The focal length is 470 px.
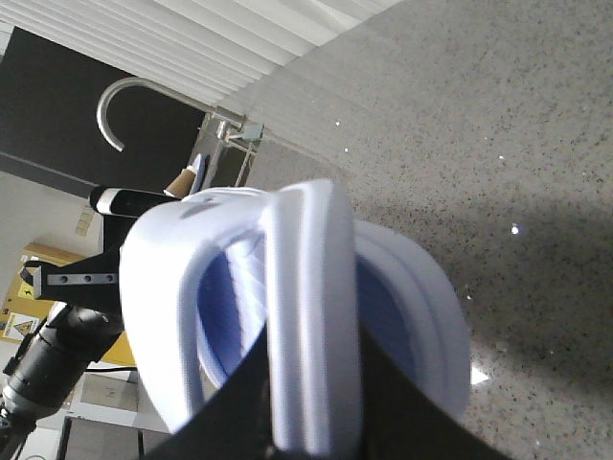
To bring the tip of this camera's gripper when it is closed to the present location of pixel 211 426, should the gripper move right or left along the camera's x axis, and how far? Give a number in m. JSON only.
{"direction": "left", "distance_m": 0.016}

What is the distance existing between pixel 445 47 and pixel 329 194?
19.70 inches

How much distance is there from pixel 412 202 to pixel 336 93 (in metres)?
0.366

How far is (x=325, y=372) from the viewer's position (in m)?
0.079

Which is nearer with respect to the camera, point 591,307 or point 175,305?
point 175,305

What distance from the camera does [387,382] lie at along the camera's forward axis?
0.263 ft

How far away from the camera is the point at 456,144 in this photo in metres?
0.456

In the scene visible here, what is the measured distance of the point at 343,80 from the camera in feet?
2.577

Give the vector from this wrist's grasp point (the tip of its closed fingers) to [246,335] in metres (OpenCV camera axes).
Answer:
(-0.024, 0.012, 0.061)

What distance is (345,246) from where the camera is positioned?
3.50 inches

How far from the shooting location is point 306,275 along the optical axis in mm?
84

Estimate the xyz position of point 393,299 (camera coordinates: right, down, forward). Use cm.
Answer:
(2.9, 2.6, 15.2)

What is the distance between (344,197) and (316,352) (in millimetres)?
32

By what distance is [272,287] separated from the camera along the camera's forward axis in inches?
3.39

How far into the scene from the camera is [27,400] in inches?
17.84

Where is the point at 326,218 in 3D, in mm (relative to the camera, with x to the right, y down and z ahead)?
(4, 0, 91)

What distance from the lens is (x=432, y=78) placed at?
537 millimetres

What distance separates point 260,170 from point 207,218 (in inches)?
37.32

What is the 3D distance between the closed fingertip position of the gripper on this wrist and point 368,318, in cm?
4.3

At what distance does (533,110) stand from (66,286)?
379 millimetres

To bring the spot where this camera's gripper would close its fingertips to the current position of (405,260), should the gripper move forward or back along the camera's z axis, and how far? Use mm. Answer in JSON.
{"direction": "forward", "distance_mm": 44}

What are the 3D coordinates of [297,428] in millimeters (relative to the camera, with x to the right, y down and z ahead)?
(-1, 30, 68)

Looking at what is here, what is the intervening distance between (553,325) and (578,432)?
0.208ft

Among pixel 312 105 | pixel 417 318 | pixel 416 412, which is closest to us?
pixel 416 412

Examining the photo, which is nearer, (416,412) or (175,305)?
(416,412)

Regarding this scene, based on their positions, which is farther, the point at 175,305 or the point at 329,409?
the point at 175,305

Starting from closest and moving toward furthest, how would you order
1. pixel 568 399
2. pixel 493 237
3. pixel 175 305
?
1. pixel 175 305
2. pixel 568 399
3. pixel 493 237
